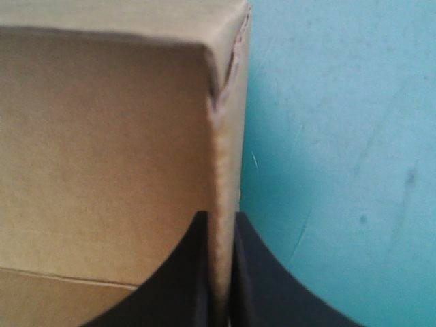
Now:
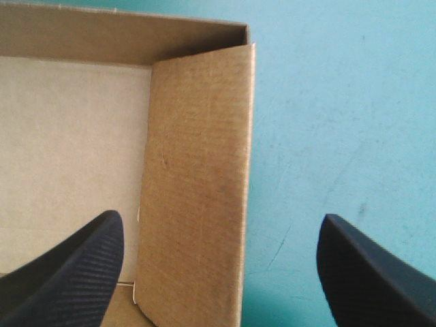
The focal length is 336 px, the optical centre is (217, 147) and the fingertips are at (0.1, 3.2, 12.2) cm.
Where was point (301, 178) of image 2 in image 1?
[321, 143]
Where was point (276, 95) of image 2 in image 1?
[275, 32]
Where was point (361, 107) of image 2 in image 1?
[397, 31]
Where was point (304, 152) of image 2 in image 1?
[321, 106]
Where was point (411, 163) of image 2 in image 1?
out of view
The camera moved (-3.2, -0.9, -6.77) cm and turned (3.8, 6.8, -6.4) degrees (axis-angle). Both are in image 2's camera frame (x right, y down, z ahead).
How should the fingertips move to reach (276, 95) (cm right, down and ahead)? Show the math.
Match in image 1: (275, 32)
Lens distortion: small
With the camera's turn undone = (275, 32) rotated by (-3.8, -6.8, 6.4) degrees = (245, 63)
Disparity in y = 63 − 95 = -32 px
Pixels from centre = 63 − 147 = -84 px
Depth = (focal length × move down − pixels from centre × move ahead) ÷ disparity = (336 × (-0.9) − (-84) × (-6.77)) ÷ (-32) = (-302.4 − 568.68) ÷ (-32) = -871.08 ÷ (-32) = 27.2 cm
Right of the camera = (x − centre x) × depth ÷ focal length = (276 − 217) × 27.2 ÷ 336 = 4.8 cm
Down from the camera = (y − centre y) × depth ÷ focal length = (95 − 147) × 27.2 ÷ 336 = -4.2 cm
From the fingertips = (right, down, depth) − fingertips = (4.8, -4.2, 27.2) − (0.1, 3.2, 12.2) = (4.7, -7.4, 15.0) cm
Between the fingers? no
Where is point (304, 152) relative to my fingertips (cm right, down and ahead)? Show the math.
Match in image 1: (321, 106)
Lens distortion: small
With the camera's turn undone = (321, 106) rotated by (-3.8, -6.8, 6.4) degrees = (281, 139)
Disparity in x = 281 − 304 = -23 px
Pixels from centre = 281 − 217 = 64 px
Depth = (focal length × move right − pixels from centre × move ahead) ÷ disparity = (336 × (-3.2) − 64 × (-6.77)) ÷ (-23) = (-1075.2 − (-433.28)) ÷ (-23) = -641.92 ÷ (-23) = 27.9 cm
Right of the camera = (x − centre x) × depth ÷ focal length = (304 − 217) × 27.9 ÷ 336 = 7.2 cm
Down from the camera = (y − centre y) × depth ÷ focal length = (152 − 147) × 27.9 ÷ 336 = 0.4 cm
From the fingertips = (right, down, depth) − fingertips = (7.2, 0.4, 27.9) − (0.1, 3.2, 12.2) = (7.1, -2.8, 15.7) cm
Between the fingers? no
